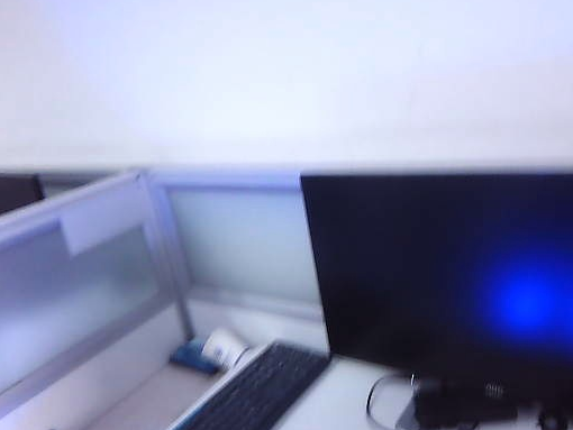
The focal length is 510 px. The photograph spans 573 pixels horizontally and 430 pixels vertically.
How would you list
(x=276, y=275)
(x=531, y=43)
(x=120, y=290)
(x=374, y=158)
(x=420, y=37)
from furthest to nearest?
(x=120, y=290), (x=276, y=275), (x=374, y=158), (x=420, y=37), (x=531, y=43)

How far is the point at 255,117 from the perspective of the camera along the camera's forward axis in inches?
37.59

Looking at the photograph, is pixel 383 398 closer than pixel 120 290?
Yes

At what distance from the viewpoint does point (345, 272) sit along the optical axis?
30.57 inches

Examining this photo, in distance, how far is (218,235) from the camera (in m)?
1.065

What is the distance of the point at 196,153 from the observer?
107.2cm

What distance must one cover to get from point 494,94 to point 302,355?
1.895 ft

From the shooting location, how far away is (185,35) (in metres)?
0.972

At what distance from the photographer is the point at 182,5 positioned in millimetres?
951

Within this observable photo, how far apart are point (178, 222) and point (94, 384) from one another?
1.188ft

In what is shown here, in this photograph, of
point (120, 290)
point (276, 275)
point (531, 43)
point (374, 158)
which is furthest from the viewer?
point (120, 290)

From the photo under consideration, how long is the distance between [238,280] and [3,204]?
565 mm

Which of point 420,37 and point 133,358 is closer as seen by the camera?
point 420,37

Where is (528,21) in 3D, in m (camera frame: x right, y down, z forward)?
(0.308, -0.246, 0.649)

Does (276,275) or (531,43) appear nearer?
(531,43)

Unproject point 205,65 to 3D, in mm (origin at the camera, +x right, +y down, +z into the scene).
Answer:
(-151, -278, 975)

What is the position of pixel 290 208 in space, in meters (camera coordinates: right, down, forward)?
(0.007, -0.012, 0.930)

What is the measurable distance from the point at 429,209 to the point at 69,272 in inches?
27.21

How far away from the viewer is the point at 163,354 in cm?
115.6

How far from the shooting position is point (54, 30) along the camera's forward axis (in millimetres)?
1164

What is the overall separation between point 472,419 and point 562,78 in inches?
19.61

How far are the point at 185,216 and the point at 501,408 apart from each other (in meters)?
0.703

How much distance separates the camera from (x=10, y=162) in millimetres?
1465
